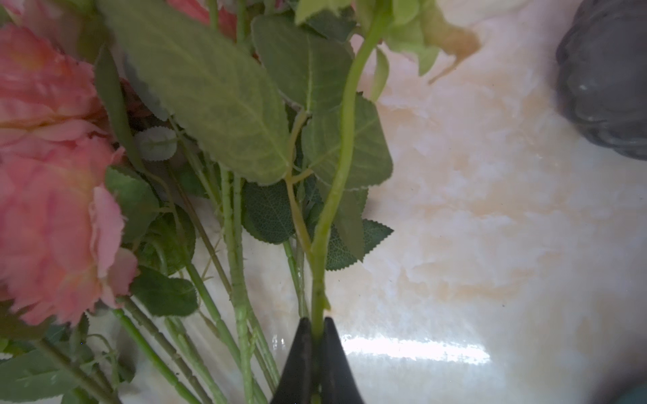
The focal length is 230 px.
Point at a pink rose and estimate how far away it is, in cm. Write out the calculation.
Location: (66, 265)
Endpoints: (68, 141), (68, 321)
Size in the image = 321 - 141 = 180 px
Physical size: about 6.9 cm
Depth = focal length * physical size / size in the image = 230 * 6.9 / 180 = 8.8 cm
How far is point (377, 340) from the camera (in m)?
0.155
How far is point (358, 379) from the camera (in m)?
0.158
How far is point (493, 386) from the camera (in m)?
0.147
